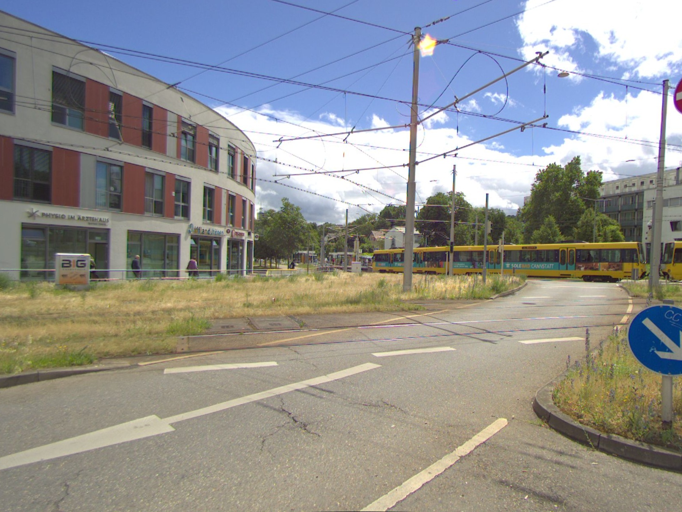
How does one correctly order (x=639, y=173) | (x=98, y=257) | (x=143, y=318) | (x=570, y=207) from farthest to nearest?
(x=639, y=173), (x=570, y=207), (x=98, y=257), (x=143, y=318)

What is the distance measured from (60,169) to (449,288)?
21.0 metres

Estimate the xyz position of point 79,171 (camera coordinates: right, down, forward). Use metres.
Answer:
(-14.26, -4.43, 23.94)

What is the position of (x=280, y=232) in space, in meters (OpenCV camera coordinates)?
(-6.32, -2.42, 45.10)

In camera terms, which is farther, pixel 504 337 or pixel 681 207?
pixel 681 207

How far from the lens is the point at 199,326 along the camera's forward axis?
878 centimetres

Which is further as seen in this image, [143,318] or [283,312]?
[283,312]

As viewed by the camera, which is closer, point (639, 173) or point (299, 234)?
point (299, 234)

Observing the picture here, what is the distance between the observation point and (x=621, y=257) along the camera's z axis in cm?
3494

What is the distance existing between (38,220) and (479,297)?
72.1ft

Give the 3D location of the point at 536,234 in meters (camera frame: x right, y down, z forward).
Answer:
(30.95, -3.35, 64.53)

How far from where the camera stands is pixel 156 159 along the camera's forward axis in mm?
28199

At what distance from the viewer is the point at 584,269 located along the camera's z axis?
3709 centimetres

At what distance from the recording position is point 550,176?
76923mm

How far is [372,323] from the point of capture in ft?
30.5

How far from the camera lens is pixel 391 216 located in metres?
41.6

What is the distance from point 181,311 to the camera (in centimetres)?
1066

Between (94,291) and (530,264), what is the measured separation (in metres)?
37.2

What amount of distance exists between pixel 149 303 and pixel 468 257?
38578 mm

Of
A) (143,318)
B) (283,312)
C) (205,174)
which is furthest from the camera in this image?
(205,174)

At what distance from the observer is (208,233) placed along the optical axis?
33.8 m

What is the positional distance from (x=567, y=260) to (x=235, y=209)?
31087 mm

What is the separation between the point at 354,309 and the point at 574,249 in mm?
33658
